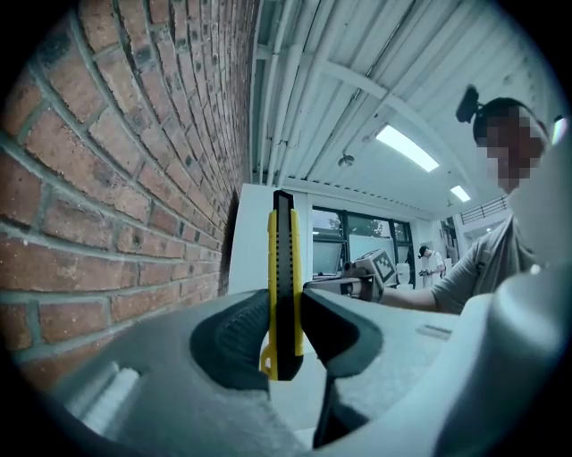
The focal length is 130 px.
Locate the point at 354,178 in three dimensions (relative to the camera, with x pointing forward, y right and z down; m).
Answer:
(2.317, 1.303, -0.924)

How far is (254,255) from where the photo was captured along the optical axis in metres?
0.802

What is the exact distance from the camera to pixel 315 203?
273.0cm

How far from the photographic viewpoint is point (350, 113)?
113.2cm

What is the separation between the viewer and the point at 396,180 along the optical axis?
2.168 meters

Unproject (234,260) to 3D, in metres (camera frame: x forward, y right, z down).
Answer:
(0.772, -0.307, 0.198)

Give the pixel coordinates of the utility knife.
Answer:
(284, 286)

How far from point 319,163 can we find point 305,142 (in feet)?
1.526

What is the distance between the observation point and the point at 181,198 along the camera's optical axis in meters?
0.309

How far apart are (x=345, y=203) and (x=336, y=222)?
1.488 ft

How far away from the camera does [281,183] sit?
6.310ft

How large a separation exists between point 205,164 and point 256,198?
0.505 meters

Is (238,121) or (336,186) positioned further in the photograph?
(336,186)

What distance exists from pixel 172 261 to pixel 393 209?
4.144 meters

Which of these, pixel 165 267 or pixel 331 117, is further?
pixel 331 117

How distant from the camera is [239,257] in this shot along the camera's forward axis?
78.3 cm

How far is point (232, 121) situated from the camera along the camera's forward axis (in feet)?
1.893

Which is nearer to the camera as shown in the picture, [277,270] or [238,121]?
[277,270]
